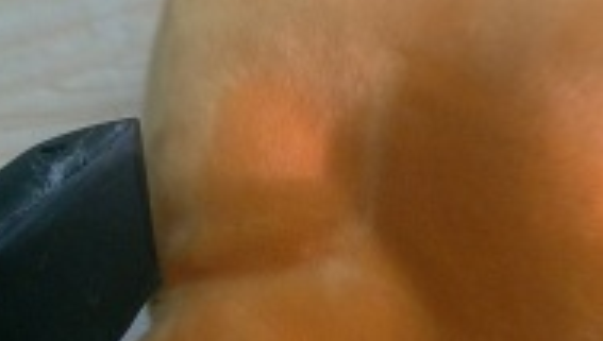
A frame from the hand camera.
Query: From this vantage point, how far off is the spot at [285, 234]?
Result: 0.091 metres.
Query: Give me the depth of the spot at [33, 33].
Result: 0.212 metres.
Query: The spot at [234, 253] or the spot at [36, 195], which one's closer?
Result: The spot at [36, 195].
